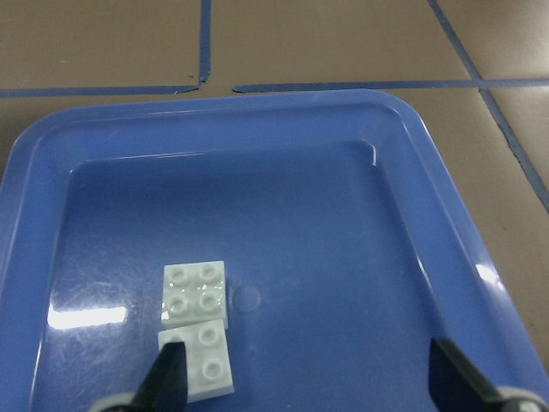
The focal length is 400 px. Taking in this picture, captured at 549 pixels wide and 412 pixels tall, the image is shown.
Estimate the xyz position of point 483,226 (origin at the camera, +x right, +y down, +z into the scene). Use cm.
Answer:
(13.8, 1.3, 26.5)

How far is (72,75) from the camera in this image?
33.0 centimetres

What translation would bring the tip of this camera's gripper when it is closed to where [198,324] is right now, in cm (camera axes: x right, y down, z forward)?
(-5.0, 0.1, 3.9)

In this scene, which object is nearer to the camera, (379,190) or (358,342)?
(358,342)

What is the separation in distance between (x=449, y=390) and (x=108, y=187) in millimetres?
230

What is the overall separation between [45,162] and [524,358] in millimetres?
291

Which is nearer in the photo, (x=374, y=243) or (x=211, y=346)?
(x=211, y=346)

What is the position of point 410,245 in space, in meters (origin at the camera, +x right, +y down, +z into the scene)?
(0.085, 0.025, 0.252)

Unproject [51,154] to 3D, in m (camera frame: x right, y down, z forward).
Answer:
(-0.148, -0.034, 0.261)

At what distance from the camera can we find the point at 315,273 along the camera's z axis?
0.239 metres

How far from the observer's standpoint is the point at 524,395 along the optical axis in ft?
0.576

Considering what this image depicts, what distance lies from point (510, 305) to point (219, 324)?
0.479 ft

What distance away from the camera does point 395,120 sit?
0.278 m

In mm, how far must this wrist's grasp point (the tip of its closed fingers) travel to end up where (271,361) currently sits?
57

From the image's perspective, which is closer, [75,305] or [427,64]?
[75,305]

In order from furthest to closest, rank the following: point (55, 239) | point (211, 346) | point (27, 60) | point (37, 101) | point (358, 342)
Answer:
point (27, 60), point (37, 101), point (55, 239), point (358, 342), point (211, 346)

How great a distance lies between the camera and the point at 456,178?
11.30 inches

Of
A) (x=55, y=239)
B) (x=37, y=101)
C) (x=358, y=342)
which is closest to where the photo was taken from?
(x=358, y=342)

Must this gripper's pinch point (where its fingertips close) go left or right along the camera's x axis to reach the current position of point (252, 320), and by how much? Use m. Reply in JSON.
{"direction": "left", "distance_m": 0.025}

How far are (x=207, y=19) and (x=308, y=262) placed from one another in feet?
0.889

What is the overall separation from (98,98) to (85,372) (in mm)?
210

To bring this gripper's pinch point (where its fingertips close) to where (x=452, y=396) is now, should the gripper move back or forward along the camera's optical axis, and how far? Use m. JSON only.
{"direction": "back", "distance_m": 0.034}

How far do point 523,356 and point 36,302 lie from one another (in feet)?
0.819

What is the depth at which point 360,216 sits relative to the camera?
0.264 meters

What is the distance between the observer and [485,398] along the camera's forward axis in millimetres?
109

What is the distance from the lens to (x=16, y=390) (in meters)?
0.190

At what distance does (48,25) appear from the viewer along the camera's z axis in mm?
368
